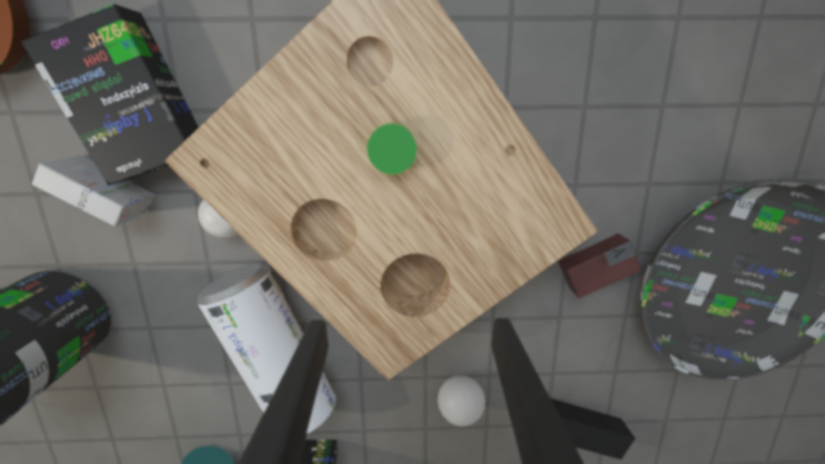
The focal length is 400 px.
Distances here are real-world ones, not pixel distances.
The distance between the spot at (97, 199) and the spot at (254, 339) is 13.7 cm.
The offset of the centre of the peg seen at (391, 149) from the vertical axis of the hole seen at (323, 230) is 6.4 cm.
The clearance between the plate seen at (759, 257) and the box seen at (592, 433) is 7.4 cm.
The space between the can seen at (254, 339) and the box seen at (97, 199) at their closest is 6.9 cm.
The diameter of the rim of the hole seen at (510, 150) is 0.7 cm.
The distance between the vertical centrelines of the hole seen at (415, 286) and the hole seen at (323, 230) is 6.6 cm.
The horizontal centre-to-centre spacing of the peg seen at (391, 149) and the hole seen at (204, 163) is 10.5 cm.
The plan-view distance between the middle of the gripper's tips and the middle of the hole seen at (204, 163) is 12.3 cm.
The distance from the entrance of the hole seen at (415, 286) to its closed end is 3.1 cm.
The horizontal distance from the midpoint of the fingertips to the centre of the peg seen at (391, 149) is 5.9 cm.
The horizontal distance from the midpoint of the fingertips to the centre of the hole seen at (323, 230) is 5.0 cm.
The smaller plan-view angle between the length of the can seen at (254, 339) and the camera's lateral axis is 70 deg.
